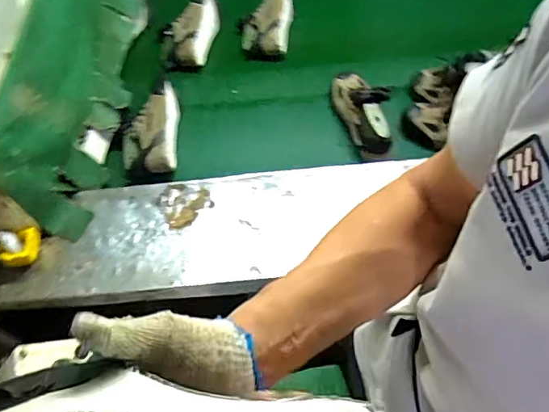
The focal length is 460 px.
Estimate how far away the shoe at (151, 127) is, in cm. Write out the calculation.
Edge pixels: (163, 81), (156, 175)
Actual span across the line of sight ≈ 22.1 cm
Apparent span = √((163 − 156)² + (175 − 81)²) = 94 px
Depth = focal length × actual span / apparent span = 460 × 22.1 / 94 = 108.1 cm
